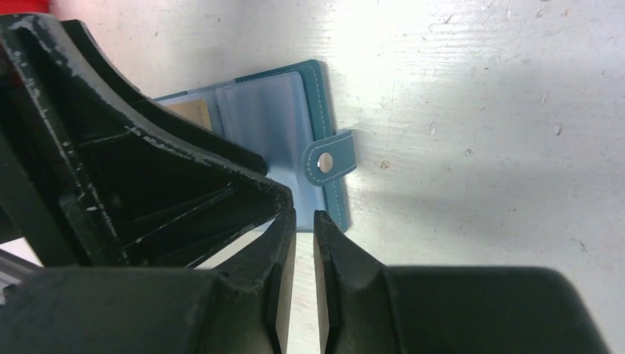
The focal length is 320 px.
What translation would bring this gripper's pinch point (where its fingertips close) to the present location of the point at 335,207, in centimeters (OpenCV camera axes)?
(1.9, 0.1, 4.5)

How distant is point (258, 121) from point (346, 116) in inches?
2.16

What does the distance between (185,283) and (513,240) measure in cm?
17.9

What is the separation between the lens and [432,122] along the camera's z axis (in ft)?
0.542

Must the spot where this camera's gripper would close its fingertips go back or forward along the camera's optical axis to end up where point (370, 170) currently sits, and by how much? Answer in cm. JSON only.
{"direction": "forward", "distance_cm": 3.6}

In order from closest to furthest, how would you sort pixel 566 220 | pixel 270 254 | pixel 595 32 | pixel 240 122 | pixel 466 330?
1. pixel 466 330
2. pixel 270 254
3. pixel 595 32
4. pixel 566 220
5. pixel 240 122

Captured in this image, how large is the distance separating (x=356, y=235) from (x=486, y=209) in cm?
7.5

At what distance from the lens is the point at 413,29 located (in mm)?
157

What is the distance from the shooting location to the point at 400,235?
18.9 centimetres

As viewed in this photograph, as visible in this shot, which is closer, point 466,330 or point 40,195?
point 466,330

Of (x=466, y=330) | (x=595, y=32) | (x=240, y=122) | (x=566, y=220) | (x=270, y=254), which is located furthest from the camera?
(x=240, y=122)

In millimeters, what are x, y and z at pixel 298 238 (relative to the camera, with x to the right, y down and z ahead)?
(-8, 42, 219)

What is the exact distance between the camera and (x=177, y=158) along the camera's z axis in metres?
0.131

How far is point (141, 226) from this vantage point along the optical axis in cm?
13.2

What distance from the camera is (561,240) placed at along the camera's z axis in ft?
0.509

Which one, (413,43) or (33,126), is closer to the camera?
(33,126)

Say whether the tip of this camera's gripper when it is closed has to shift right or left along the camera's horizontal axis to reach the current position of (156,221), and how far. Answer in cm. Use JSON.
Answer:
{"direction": "left", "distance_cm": 6.2}

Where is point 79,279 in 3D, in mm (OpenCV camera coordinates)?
(-24, 11, 33)

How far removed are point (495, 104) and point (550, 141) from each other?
3.0cm

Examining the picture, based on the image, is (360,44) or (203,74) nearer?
(360,44)

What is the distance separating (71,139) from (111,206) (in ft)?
0.095

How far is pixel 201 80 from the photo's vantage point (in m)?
0.216

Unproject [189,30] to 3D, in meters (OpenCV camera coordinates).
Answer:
(-0.079, -0.096, 0.209)

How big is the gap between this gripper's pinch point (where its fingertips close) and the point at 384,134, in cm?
6.6

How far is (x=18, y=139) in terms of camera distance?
0.103 meters

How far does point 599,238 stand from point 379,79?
130 millimetres

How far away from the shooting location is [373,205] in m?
0.191
